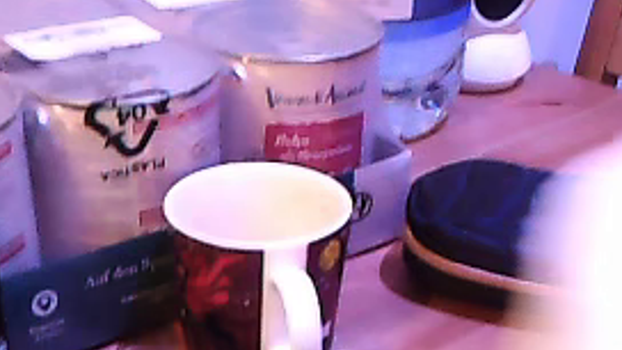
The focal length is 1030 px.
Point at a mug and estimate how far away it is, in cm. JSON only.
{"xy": [259, 227], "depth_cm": 44.5}
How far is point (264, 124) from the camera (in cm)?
51.3
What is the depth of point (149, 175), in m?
0.47
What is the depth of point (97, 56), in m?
0.50
